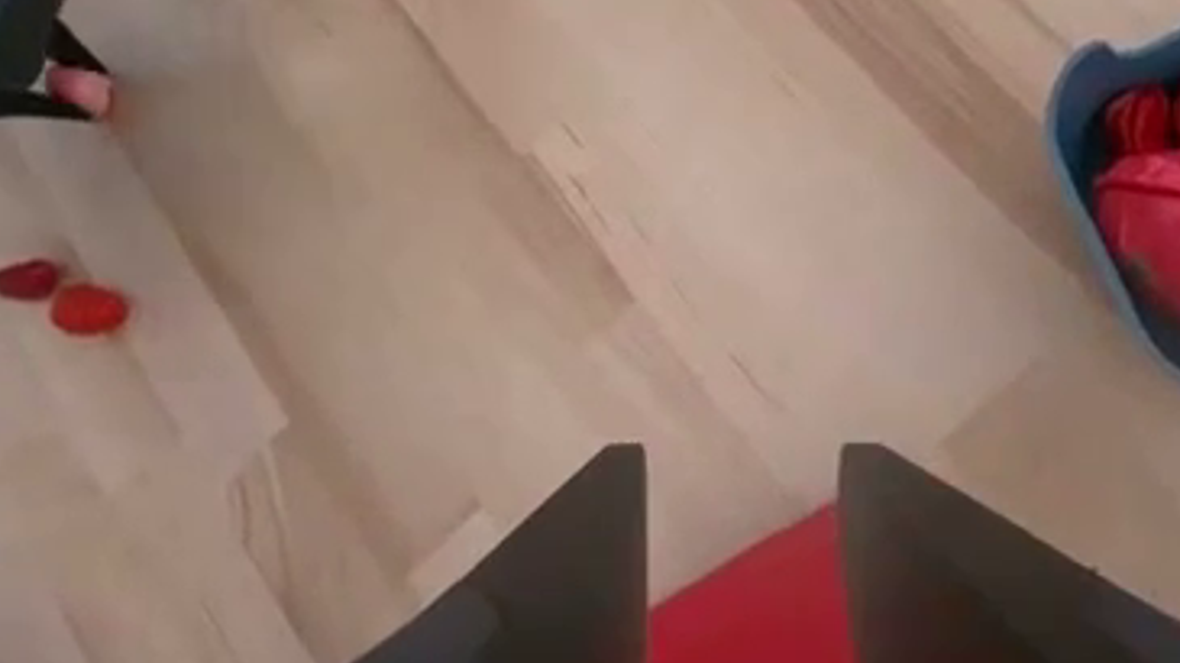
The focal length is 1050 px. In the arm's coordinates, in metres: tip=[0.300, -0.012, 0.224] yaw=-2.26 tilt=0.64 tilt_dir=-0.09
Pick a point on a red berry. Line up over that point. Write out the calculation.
Red berry: at (88, 312)
Where the gripper would land: (986, 470)
Error right in the picture ≈ -0.357 m
Error up in the picture ≈ 0.065 m
Picture right, in the arm's axes = (cos(yaw), sin(yaw)) = (cos(-2.26), sin(-2.26)) = (-0.636, -0.772)
Picture up, in the arm's axes = (-sin(yaw), cos(yaw)) = (0.772, -0.636)
Move = error right × picture right + error up × picture up = -0.357 × (-0.636, -0.772) + 0.065 × (0.772, -0.636) = (0.277, 0.234) m
Goal = tip + move = (0.300, -0.012) + (0.277, 0.234) = (0.577, 0.222) m
Length of the move = √(0.277² + 0.234²) = 0.363 m
Lined up to begin with (within 0.02 m)? 0.363 ≥ 0.02, so no
